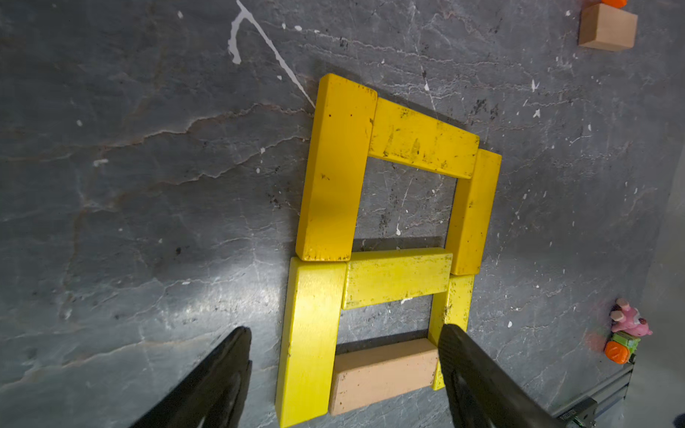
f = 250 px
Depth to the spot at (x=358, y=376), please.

Looks like 16.7 cm.

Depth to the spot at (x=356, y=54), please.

Looks like 13.8 cm.

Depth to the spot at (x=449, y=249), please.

Looks like 19.7 cm.

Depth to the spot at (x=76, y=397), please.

Looks like 11.2 cm.

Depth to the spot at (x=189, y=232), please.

Looks like 11.9 cm.

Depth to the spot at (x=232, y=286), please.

Looks like 13.3 cm.

